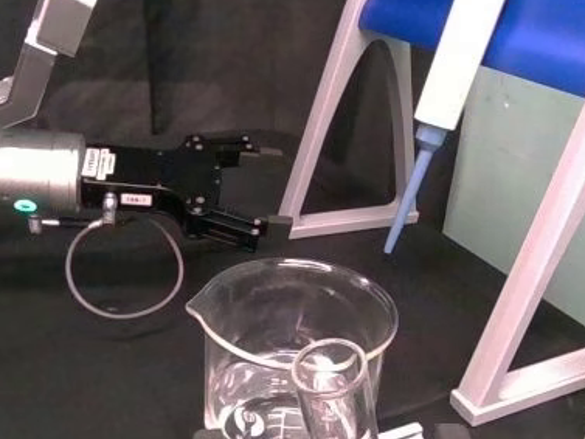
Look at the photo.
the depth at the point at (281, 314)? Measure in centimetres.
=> 33.3
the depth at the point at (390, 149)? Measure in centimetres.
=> 102.2
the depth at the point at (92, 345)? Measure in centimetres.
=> 43.3
